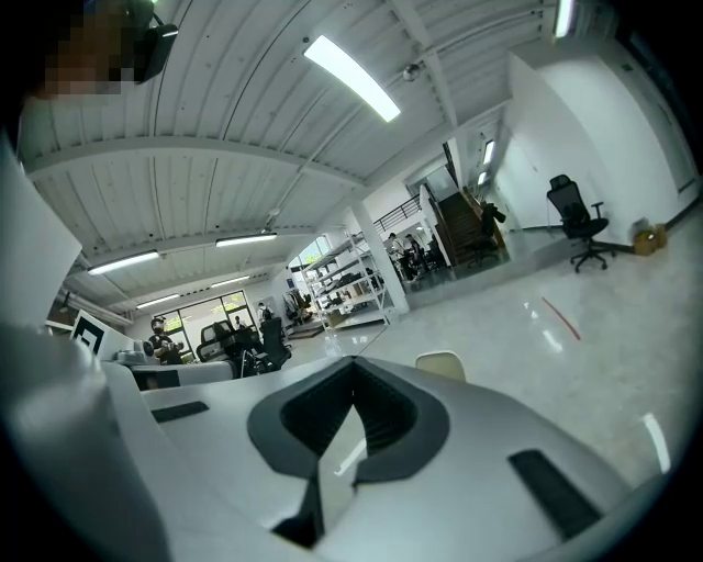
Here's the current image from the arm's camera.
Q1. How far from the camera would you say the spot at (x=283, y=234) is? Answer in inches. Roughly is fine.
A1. Looks like 145 in.

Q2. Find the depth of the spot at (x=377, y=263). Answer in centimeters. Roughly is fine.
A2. Its depth is about 340 cm.

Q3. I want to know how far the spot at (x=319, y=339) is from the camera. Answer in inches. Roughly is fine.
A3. Somewhere near 162 in.

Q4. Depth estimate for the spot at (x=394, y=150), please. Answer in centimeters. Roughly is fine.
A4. Approximately 252 cm.

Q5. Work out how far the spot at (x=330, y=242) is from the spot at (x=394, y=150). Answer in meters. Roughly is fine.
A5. It's about 3.97 m.

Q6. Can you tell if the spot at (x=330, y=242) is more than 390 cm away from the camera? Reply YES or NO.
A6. YES

